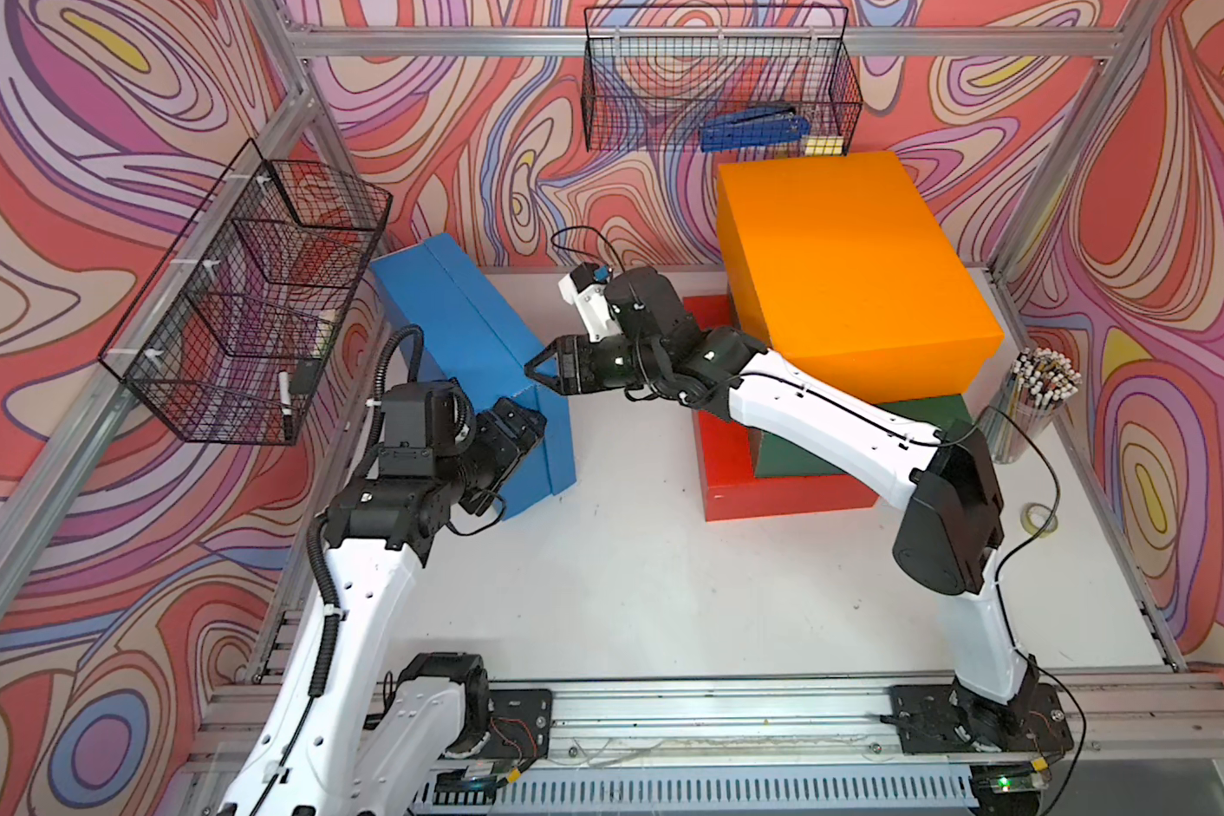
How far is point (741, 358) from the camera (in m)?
0.607
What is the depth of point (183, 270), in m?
0.706
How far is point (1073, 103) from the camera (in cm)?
100.1
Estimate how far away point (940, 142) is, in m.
1.057
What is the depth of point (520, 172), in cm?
110.6
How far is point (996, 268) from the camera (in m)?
1.249
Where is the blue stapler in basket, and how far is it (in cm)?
(730, 131), 83.0 cm
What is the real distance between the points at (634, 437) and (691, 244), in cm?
41.5
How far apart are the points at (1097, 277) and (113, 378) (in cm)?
126.6
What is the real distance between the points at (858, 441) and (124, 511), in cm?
74.1
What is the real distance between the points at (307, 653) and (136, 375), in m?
0.377
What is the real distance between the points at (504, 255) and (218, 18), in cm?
56.6
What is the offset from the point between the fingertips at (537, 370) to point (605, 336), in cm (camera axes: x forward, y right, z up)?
-5.5, 8.8, 4.1
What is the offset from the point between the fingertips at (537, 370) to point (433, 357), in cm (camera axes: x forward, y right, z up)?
0.0, -12.5, 1.6
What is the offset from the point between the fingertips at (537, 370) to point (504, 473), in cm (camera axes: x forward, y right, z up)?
-8.8, -1.7, -10.4
